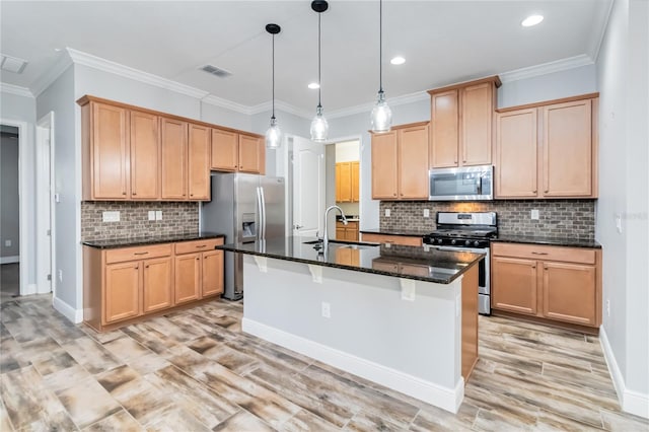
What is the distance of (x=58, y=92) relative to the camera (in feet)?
13.0

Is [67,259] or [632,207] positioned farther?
[67,259]

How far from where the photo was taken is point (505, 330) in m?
3.39

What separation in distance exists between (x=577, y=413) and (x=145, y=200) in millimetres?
4305

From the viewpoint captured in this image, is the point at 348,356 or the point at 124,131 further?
the point at 124,131

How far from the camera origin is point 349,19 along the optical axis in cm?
288

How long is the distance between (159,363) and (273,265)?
1184mm

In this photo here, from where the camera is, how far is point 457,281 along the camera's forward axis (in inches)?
83.2

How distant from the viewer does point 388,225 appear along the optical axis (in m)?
5.15

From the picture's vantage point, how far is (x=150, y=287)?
12.2 feet

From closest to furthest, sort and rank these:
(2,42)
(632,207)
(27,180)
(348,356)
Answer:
1. (632,207)
2. (348,356)
3. (2,42)
4. (27,180)

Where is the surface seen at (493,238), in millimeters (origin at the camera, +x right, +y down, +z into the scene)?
(1896, 256, 3775)

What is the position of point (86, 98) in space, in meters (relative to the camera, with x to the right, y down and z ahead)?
(-2.43, -1.19, 3.43)

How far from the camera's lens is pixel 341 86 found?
4488mm

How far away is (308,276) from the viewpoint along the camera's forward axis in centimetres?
279

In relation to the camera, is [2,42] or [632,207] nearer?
[632,207]

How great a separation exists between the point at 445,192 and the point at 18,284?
6.54 meters

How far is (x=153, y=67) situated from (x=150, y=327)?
292cm

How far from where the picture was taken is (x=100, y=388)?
7.64ft

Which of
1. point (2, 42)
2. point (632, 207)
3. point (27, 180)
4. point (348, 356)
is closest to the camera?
point (632, 207)

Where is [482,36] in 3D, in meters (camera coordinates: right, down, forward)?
(1.48, -1.69, 3.15)

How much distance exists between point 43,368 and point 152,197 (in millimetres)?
1959

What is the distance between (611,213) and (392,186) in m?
2.53
